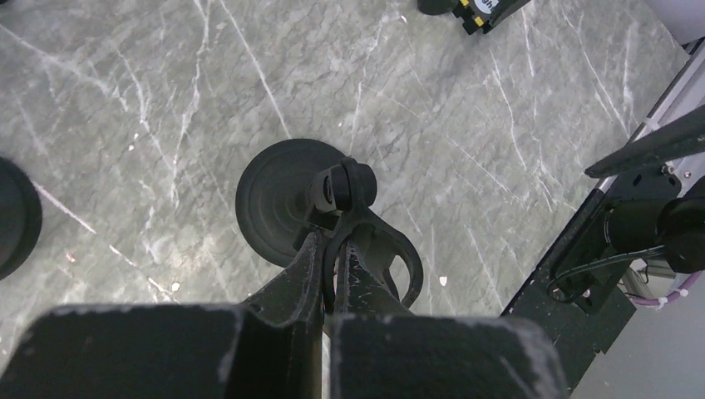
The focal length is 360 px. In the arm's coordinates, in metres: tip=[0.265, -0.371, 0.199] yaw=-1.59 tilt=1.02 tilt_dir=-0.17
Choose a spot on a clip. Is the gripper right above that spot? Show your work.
Clip: at (363, 223)
Spot straight below the gripper: (296, 243)
Gap right in the picture ≈ 0.008 m
Gap up in the picture ≈ 0.008 m
Picture right, in the arm's axes = (cos(yaw), sin(yaw)) = (cos(-1.59), sin(-1.59)) = (-0.019, -1.000)
Picture up, in the arm's axes = (-sin(yaw), cos(yaw)) = (1.000, -0.019)
Move = gap right × picture right + gap up × picture up = 0.008 × (-0.019, -1.000) + 0.008 × (1.000, -0.019) = (0.008, -0.008) m
New position = tip + move = (0.265, -0.371) + (0.008, -0.008) = (0.273, -0.379) m
Length of the move = √(0.008² + (-0.008)²) = 0.011 m
Lined up (within 0.02 m)? 0.011 < 0.02, so yes
